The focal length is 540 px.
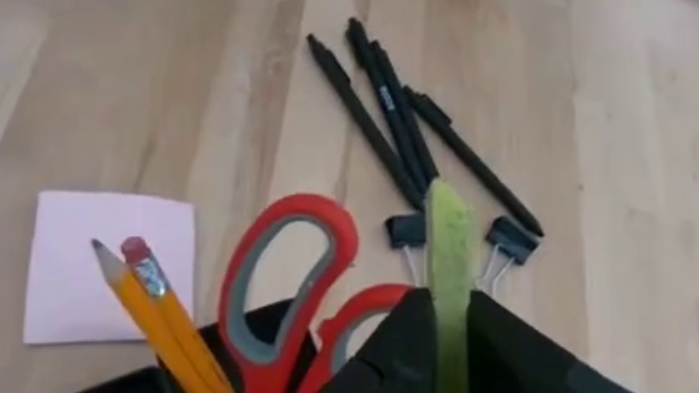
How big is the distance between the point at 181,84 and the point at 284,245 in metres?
0.117

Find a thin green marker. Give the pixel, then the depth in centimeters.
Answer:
(447,258), 9.9 centimeters

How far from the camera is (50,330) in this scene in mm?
262

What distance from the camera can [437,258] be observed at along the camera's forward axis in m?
0.099

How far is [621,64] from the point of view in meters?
0.481

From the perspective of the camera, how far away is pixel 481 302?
9.5 cm

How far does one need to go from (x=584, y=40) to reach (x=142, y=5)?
0.363 meters

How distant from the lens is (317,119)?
1.170ft

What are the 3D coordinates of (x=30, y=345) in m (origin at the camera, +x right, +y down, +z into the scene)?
(-0.148, 0.070, 0.260)

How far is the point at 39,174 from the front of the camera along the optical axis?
0.291 meters

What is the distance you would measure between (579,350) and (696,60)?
35.4 centimetres

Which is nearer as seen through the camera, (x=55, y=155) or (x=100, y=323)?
(x=100, y=323)

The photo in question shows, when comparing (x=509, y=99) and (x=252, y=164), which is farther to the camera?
(x=509, y=99)

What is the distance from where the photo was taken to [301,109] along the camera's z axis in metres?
0.355

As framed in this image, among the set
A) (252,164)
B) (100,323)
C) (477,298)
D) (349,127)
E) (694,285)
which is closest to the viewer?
(477,298)

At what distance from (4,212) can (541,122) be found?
1.177 ft

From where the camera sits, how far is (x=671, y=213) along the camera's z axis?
43.0cm

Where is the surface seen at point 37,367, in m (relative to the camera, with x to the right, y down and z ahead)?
(-0.144, 0.079, 0.257)
